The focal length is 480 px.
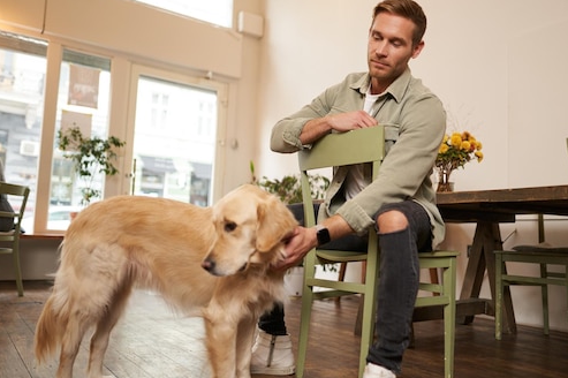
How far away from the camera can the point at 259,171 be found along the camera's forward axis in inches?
267

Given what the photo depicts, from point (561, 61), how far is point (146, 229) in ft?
10.2

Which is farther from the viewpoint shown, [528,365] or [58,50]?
[58,50]

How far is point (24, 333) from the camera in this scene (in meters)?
2.58

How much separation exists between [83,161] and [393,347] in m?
5.14

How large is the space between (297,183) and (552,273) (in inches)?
116

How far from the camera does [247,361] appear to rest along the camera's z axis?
63.4 inches

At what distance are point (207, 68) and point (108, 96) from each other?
1.35m

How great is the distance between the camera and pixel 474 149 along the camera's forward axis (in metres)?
2.94

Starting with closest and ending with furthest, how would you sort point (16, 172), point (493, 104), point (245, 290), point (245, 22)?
point (245, 290) → point (493, 104) → point (16, 172) → point (245, 22)

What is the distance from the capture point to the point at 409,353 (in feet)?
7.69

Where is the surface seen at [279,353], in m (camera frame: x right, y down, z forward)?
(-0.02, 0.65, 1.91)

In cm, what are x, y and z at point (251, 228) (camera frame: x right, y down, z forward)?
(-9, 11, 134)

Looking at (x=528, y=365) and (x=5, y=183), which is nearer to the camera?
(x=528, y=365)

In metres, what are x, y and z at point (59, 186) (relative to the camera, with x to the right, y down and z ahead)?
(-2.60, -0.03, 5.74)

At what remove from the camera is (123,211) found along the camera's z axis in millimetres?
1580

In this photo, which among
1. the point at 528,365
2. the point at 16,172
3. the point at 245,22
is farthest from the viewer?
the point at 245,22

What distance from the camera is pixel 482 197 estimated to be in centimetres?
203

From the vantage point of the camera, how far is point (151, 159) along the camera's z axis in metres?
6.47

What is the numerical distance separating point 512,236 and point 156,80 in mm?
4909

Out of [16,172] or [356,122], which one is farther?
[16,172]

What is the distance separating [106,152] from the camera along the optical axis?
19.6 feet

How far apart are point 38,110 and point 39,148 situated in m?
0.46
